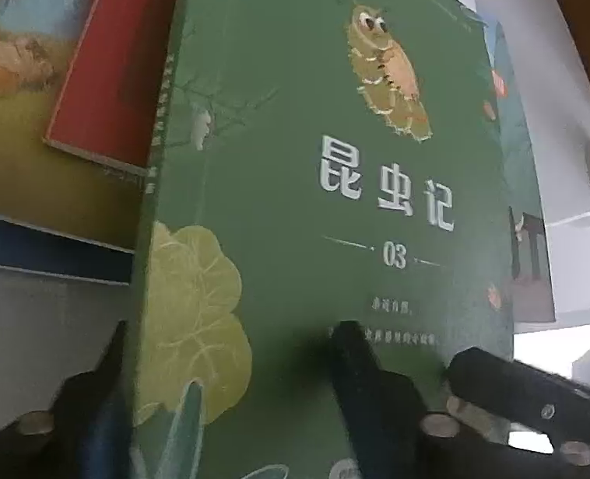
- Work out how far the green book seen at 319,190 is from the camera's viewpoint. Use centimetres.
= 12.9
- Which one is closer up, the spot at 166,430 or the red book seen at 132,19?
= spot at 166,430
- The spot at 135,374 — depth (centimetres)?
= 8.8
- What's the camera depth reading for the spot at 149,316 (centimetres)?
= 9.2
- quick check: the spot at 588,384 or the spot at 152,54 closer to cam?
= spot at 152,54
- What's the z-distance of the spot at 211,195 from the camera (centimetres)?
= 10.7
